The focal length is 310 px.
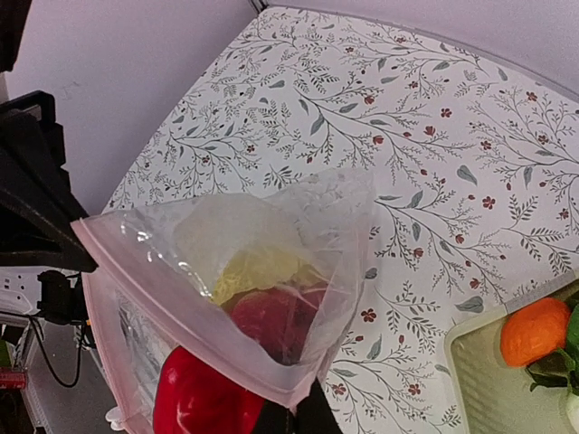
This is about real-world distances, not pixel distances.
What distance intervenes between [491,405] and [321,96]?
1.613ft

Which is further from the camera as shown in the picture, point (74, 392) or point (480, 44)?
point (74, 392)

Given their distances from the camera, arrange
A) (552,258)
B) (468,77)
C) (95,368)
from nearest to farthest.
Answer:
(552,258), (468,77), (95,368)

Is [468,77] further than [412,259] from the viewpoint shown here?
Yes

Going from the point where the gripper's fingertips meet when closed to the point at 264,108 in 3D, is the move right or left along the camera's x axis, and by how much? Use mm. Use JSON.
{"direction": "left", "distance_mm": 46}

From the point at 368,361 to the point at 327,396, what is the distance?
0.066m

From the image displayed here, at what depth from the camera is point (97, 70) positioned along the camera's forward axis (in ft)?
1.599

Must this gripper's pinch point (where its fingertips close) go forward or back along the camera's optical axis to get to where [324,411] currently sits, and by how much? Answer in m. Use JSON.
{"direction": "back", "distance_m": 0.030}

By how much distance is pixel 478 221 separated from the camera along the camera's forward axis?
322 millimetres

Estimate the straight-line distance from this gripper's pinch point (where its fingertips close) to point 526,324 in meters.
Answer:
0.254

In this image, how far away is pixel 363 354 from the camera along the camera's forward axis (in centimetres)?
32.6

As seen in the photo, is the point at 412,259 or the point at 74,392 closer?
the point at 412,259

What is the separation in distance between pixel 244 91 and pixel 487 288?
19.99 inches

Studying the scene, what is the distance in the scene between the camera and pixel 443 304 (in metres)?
0.310

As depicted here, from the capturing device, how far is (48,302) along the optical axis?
0.389 metres

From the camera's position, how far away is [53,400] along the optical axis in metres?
0.499

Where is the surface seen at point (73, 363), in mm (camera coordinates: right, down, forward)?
(-472, 321, 503)

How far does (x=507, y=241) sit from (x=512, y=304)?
115 mm

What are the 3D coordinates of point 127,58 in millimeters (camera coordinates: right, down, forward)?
(-339, -326, 521)

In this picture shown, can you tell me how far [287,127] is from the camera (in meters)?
0.475

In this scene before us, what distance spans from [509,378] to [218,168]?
20.17 inches

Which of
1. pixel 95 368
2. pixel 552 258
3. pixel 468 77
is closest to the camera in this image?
pixel 552 258

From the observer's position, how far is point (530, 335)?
0.207 metres

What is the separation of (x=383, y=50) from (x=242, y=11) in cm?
41.3

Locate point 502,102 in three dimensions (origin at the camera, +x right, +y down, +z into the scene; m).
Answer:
(0.303, -0.162, 0.350)

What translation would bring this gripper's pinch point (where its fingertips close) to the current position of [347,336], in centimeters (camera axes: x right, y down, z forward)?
(6.6, 9.0, 24.7)

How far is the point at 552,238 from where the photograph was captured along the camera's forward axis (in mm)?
276
